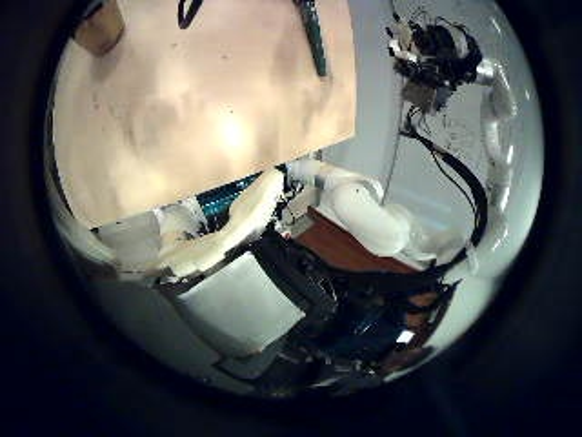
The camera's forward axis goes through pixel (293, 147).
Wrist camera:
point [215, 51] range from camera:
24.5 cm
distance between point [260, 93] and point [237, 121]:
9.6 cm
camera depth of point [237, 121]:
32.3 cm
